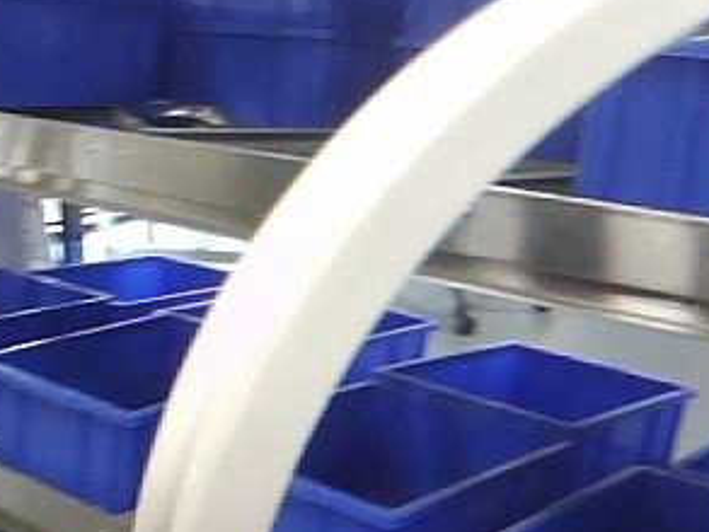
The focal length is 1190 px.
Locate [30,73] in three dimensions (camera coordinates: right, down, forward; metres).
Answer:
(-0.490, -0.295, 1.786)

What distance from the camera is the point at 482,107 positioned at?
93mm

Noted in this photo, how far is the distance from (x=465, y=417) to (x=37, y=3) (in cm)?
87.4

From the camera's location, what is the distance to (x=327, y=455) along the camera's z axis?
1.82 m

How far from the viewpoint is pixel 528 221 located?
1.05m

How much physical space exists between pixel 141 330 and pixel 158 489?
2071 mm

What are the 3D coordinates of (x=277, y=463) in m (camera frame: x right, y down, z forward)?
(-0.006, 0.016, 0.094)

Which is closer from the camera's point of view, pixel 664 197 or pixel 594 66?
pixel 594 66

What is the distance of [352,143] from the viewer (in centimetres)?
10.2

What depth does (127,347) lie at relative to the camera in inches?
83.26

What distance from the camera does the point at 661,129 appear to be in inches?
41.20

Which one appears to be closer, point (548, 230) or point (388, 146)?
point (388, 146)

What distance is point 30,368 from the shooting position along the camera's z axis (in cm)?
194.4

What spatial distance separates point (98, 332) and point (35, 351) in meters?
0.14

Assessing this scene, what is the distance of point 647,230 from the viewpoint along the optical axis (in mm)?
1014

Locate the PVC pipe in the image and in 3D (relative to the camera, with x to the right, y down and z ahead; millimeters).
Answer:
(390,204), at (3, -5, 92)

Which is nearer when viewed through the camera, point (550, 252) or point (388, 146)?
point (388, 146)

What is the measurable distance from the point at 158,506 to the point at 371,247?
0.03m
